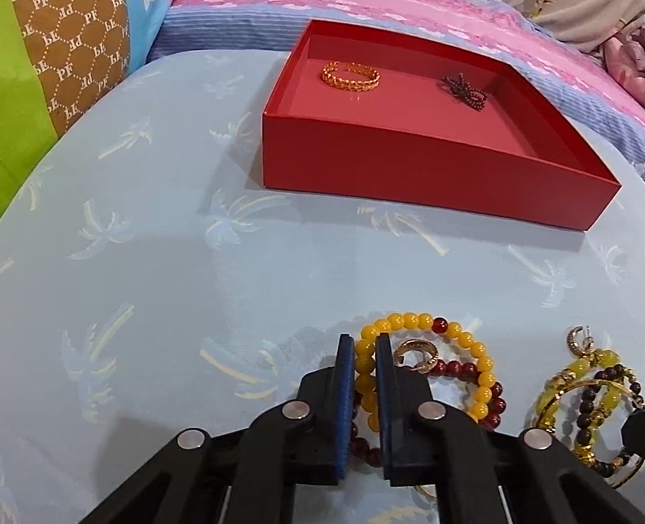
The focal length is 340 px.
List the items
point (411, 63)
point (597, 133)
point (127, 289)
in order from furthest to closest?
point (597, 133)
point (411, 63)
point (127, 289)

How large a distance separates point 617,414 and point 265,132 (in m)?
0.246

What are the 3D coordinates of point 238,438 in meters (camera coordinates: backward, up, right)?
(-0.078, -0.045, -0.023)

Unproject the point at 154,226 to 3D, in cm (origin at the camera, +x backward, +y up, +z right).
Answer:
(-17.1, 1.9, -9.2)

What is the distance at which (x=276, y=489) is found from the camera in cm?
5.6

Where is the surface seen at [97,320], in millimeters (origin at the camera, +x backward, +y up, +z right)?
(-135, -27, -107)

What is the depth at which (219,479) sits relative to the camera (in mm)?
67

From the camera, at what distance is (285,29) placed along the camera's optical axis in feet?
1.207

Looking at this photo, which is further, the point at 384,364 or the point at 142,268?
the point at 142,268

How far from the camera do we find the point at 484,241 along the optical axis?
0.189 metres

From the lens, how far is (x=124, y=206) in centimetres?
17.8

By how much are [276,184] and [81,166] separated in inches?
5.94

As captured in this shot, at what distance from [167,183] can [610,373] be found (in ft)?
0.921

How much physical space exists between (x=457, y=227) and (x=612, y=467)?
16.7cm

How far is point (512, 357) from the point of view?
0.144m

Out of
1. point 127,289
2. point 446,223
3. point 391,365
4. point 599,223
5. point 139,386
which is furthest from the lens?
point 599,223

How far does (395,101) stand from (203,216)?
0.214 m

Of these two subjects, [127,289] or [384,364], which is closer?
[384,364]

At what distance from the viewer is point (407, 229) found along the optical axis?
0.188 m

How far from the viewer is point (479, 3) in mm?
764

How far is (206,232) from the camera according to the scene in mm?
173

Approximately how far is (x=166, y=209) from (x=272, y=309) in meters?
0.088
